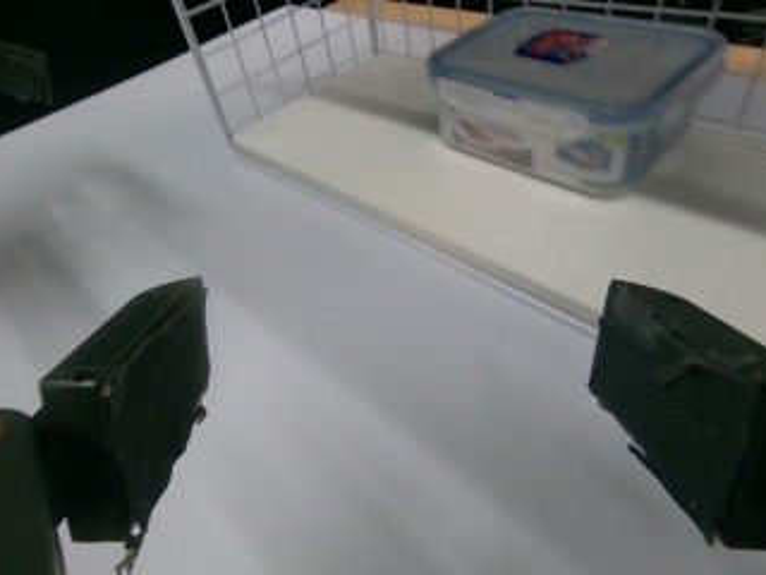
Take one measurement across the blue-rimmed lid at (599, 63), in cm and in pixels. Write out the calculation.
Real size ~ 12.2 cm
Edges: (448, 45), (688, 75)
Apparent size = sqrt((688 - 448)**2 + (75 - 45)**2) = 242 px
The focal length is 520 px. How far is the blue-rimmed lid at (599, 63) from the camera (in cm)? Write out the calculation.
Depth = focal length * real size / apparent size = 520 * 12.2 / 242 = 26.2 cm
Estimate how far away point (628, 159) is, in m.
0.235
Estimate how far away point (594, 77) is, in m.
0.239
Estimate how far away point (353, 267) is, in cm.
27.2
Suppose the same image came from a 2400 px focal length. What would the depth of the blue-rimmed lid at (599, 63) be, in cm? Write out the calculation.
Depth = focal length * real size / apparent size = 2400 * 12.2 / 242 = 121.0 cm
